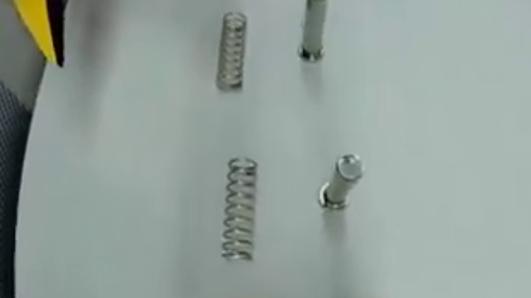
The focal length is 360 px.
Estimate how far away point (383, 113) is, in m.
0.214
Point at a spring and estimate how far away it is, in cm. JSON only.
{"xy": [239, 235], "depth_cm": 18.5}
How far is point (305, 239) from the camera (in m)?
0.186
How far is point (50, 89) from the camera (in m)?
0.212
